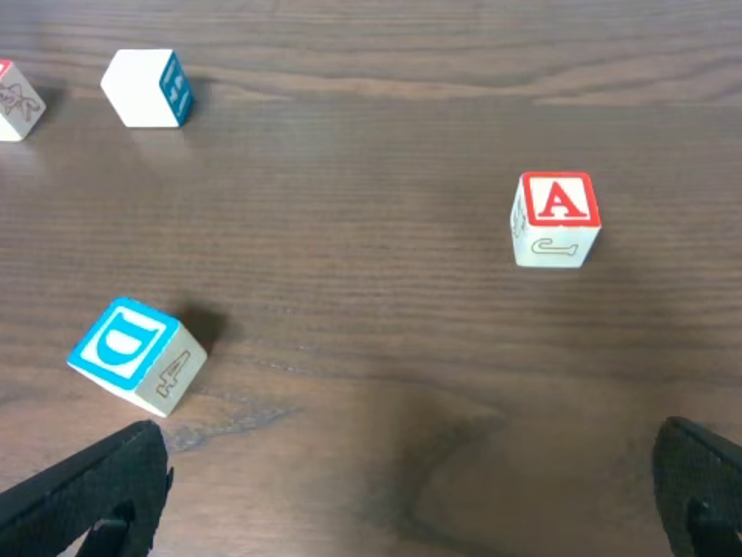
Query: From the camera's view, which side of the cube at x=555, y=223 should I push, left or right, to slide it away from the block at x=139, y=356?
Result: left
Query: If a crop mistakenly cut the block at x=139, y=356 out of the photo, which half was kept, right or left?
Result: right
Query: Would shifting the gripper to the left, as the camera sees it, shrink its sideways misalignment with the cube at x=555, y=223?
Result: no
